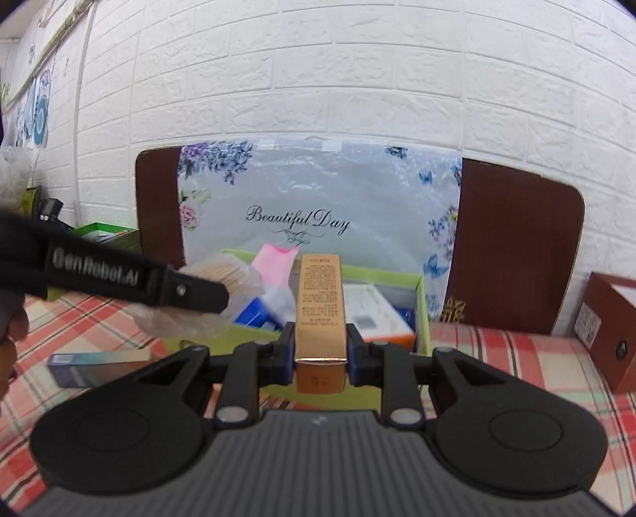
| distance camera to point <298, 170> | 42.0 cm. |
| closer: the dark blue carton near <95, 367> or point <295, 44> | The dark blue carton near <95, 367>. |
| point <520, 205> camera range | 33.1 cm. |
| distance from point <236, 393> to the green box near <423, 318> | 23.2 cm. |
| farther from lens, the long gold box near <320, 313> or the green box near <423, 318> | The green box. |
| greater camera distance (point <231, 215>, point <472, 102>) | Point <231, 215>. |
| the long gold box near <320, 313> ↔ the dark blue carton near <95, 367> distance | 27.4 cm. |
